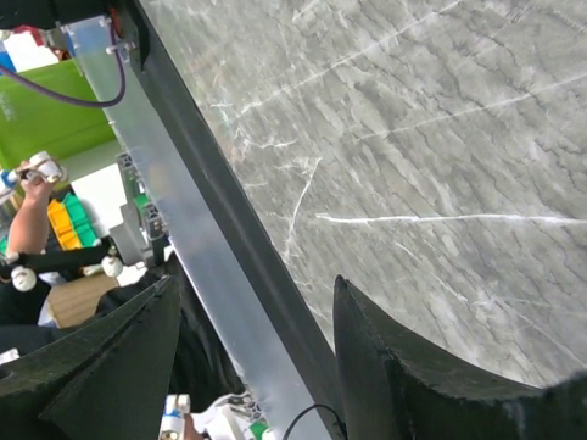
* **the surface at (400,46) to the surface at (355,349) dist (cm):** 12.2
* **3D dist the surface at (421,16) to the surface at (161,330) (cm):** 13.3
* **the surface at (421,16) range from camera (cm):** 16.6
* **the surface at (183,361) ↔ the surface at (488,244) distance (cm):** 109.5
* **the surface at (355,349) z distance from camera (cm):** 10.7
